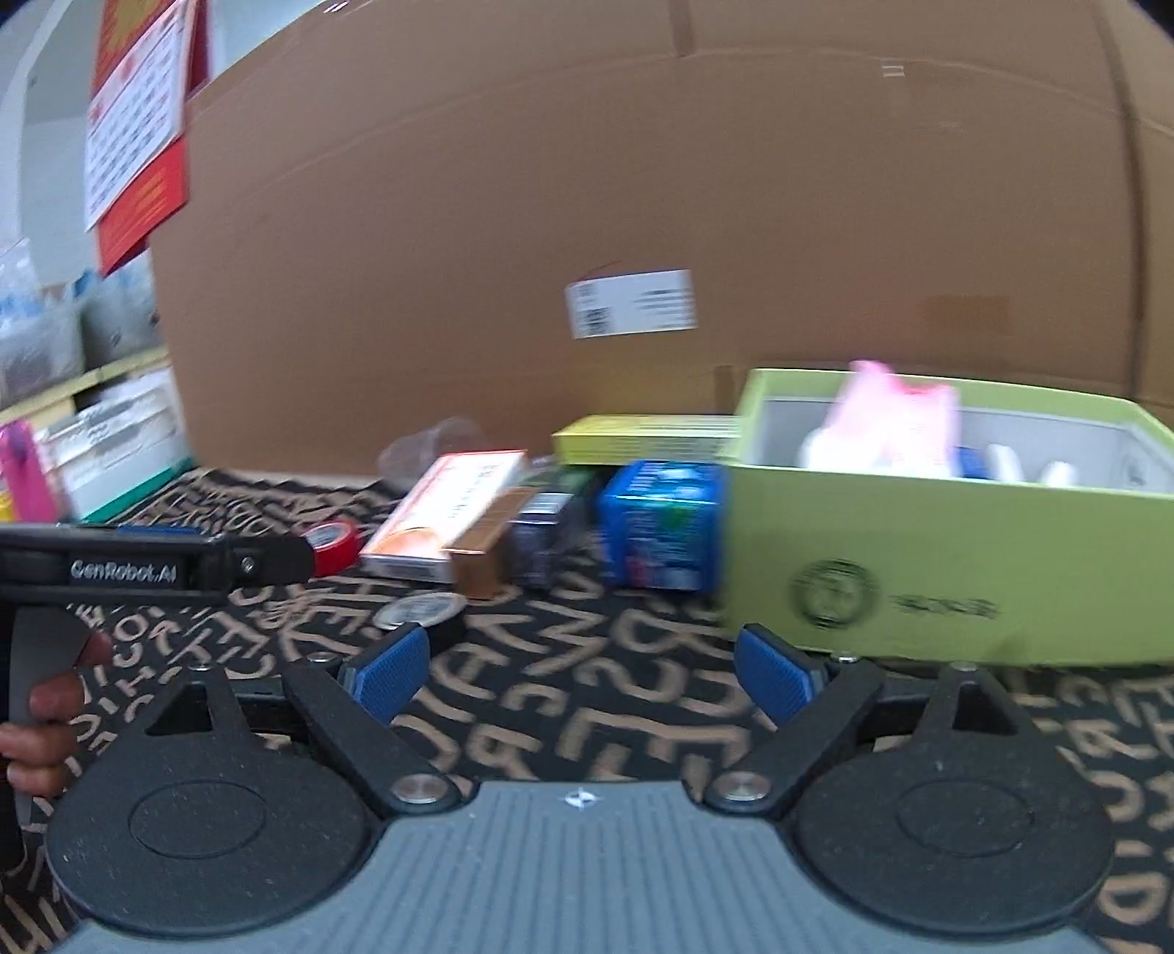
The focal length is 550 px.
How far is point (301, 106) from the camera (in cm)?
33.5
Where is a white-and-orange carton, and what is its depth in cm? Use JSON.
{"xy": [448, 514], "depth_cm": 32.5}
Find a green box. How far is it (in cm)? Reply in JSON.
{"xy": [954, 566], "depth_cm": 16.5}
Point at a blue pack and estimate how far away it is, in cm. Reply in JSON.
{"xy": [661, 525], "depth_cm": 24.8}
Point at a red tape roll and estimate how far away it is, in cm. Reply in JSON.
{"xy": [334, 544], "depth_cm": 31.9}
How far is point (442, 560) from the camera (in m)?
0.29
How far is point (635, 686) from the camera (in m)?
0.22
